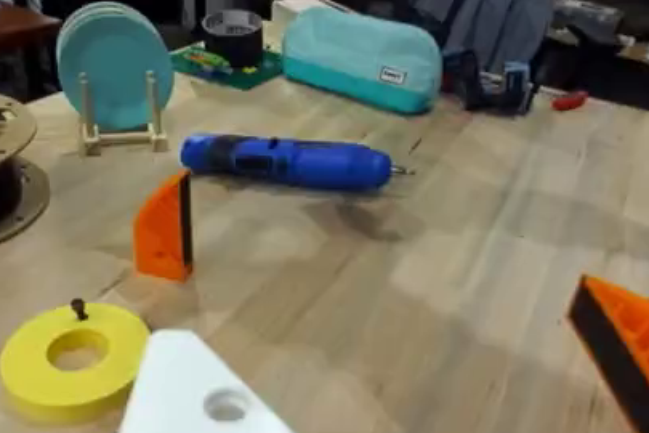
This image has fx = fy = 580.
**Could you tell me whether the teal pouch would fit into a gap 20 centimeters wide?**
yes

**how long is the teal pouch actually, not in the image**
22.5 centimeters

